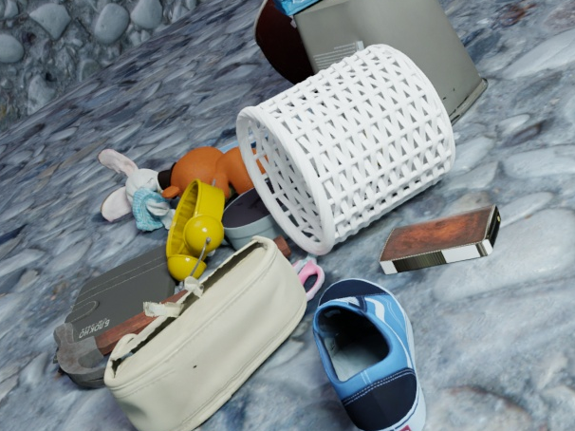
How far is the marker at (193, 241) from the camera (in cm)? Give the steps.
Edges: (167, 241), (220, 243)
True size across the line of sight: about 7.5 cm
Apparent size = sqrt((220 - 167)^2 + (243 - 241)^2) = 53 px
Focal length: about 870 px
Distance = focal length * true size / apparent size = 870 * 7.5 / 53 = 123.1 cm
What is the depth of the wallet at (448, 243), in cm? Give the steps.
Edges: (380, 256), (499, 228)
True size across the line of sight: about 12.9 cm
Apparent size = sqrt((499 - 380)^2 + (256 - 228)^2) = 122 px
Distance = focal length * true size / apparent size = 870 * 12.9 / 122 = 92.0 cm
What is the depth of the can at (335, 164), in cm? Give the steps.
Edges: (295, 138), (367, 138)
True size across the line of sight: about 9.7 cm
Apparent size = 367 - 295 = 72 px
Distance = focal length * true size / apparent size = 870 * 9.7 / 72 = 117.2 cm
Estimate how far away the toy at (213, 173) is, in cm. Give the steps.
Edges: (157, 178), (252, 181)
True size across the line of sight: about 14.3 cm
Apparent size = sqrt((252 - 157)^2 + (181 - 178)^2) = 95 px
Distance = focal length * true size / apparent size = 870 * 14.3 / 95 = 131.0 cm
